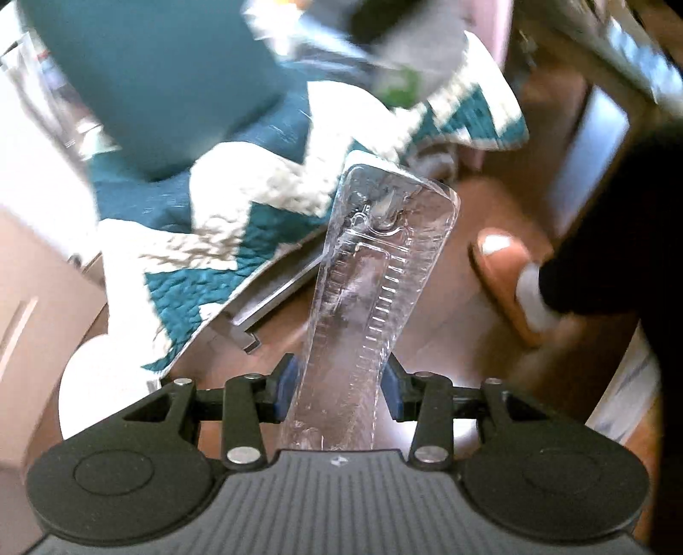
distance from camera to the spot at x=208, y=232 in millimeters? Roughly is fine. Say it as you would aloud. -> Three hundred twenty-five millimetres
For the spot at x=239, y=365 and the spot at x=132, y=197, which is farther from the camera? -> The spot at x=239, y=365
Compute the depth difference, the spot at x=185, y=107 minus the spot at x=443, y=442. (in millimeters) Roughly is fine. Say it as you would aloud. -> One hundred seventy-five millimetres
Give me the depth of the spot at x=553, y=362. (in millimeters) Roughly is fine. Say it as you would aloud. -> Four hundred ninety-seven millimetres
Find the distance between the spot at x=559, y=92 and the camera. (in millimeters) Roughly is fine. Say it as you would aloud. -> Eight hundred thirty-three millimetres
